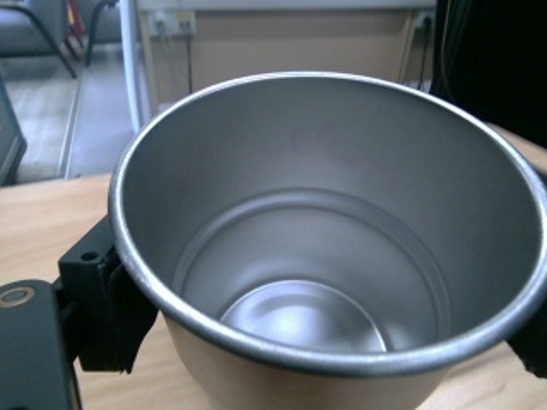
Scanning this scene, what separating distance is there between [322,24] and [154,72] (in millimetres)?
715

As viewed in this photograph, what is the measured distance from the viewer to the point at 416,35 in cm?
175.8

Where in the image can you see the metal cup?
(329, 231)

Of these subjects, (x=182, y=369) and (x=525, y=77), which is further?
(x=525, y=77)

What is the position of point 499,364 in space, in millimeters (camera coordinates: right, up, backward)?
(149, -105, -243)

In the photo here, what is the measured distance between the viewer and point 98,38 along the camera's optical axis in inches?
118.86

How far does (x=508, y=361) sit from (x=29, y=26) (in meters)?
3.086

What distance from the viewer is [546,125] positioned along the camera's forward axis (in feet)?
3.741

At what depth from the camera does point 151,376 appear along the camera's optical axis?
231 millimetres

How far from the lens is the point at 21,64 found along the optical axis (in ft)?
9.867

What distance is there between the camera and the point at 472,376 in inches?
9.28

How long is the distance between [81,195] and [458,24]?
141.0cm

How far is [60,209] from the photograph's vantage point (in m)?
0.371

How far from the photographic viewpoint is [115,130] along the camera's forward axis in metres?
2.032

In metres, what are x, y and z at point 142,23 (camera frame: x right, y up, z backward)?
(-0.465, 0.647, -1.310)

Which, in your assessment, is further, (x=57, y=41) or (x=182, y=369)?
(x=57, y=41)

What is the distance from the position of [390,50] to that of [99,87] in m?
1.967

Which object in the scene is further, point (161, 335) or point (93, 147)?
point (93, 147)
